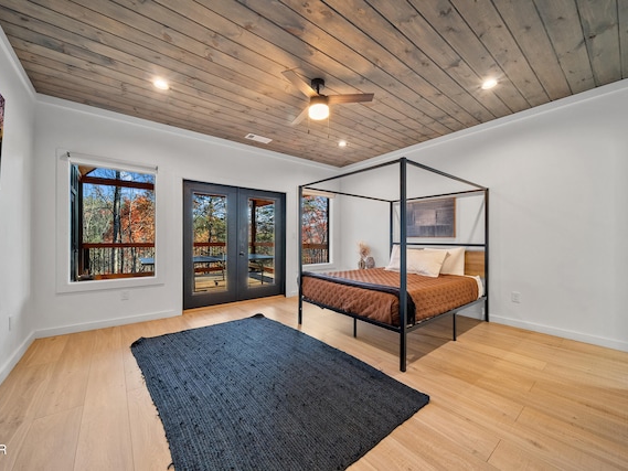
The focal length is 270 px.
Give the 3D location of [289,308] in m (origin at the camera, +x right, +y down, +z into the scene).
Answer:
(-0.38, 1.11, 4.12)

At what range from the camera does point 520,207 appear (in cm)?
329

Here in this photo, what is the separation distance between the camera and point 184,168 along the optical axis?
3.79m

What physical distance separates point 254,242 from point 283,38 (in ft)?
10.4

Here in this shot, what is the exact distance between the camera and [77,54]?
2149mm

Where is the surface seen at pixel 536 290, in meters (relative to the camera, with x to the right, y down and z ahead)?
(2.56, 0.63, 3.16)

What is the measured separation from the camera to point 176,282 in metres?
3.72

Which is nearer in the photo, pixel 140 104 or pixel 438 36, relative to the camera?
pixel 438 36

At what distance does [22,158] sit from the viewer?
2480mm

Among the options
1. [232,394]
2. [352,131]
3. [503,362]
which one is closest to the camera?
[232,394]

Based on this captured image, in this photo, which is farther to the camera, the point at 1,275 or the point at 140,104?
the point at 140,104

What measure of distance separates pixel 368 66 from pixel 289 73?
706 millimetres

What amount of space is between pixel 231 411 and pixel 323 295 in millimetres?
1545

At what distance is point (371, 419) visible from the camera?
1.65 m

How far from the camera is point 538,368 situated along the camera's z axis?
2.29m

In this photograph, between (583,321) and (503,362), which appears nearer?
(503,362)

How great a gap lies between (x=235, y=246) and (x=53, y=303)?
222 centimetres

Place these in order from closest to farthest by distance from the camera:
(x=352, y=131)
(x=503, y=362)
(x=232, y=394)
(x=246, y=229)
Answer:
(x=232, y=394) < (x=503, y=362) < (x=352, y=131) < (x=246, y=229)

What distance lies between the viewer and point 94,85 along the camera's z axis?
2610 mm

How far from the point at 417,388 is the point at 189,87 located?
130 inches

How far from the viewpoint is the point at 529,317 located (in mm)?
3219

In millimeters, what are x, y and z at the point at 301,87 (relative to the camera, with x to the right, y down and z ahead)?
(-105, -1242, 2282)

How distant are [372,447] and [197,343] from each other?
6.55ft
